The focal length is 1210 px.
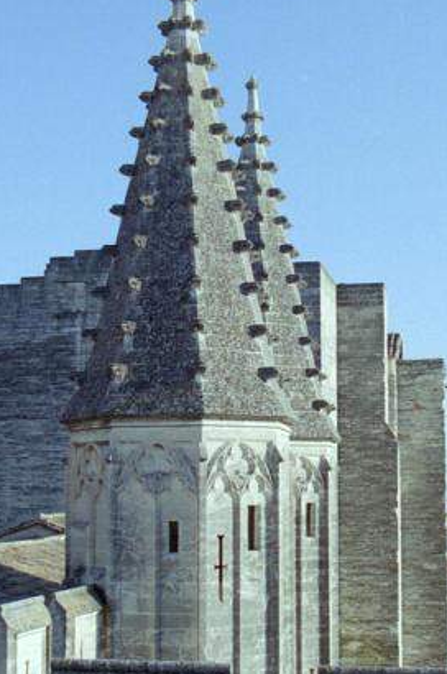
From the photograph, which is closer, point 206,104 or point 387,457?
point 206,104

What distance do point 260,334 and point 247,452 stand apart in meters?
1.81

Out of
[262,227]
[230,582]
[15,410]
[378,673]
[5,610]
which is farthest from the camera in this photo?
[15,410]

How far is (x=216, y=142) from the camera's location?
58.7 feet

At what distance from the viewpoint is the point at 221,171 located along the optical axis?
17748mm

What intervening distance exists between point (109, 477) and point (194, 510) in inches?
47.1

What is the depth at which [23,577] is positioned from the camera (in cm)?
1653

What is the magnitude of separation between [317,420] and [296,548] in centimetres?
229

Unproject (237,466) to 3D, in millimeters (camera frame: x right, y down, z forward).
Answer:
(180, 1669, 15539)

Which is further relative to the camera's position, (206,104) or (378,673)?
(206,104)

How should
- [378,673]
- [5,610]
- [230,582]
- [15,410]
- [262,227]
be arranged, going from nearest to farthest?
[378,673] → [5,610] → [230,582] → [262,227] → [15,410]

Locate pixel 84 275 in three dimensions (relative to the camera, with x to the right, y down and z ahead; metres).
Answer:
(-3.12, -1.38, 27.29)

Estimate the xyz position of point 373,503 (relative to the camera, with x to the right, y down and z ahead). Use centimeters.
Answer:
(322, 358, 2567)

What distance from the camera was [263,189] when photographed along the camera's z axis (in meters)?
23.4

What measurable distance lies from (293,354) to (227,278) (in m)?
4.37

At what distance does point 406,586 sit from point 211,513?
1489cm

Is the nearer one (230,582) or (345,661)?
(230,582)

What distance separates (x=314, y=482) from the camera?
1973 centimetres

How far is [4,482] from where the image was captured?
26557mm

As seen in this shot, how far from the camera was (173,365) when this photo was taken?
1553 centimetres

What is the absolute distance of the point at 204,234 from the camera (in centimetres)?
1656

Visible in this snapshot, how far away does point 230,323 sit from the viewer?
53.2ft

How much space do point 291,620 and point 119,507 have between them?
3.77 meters
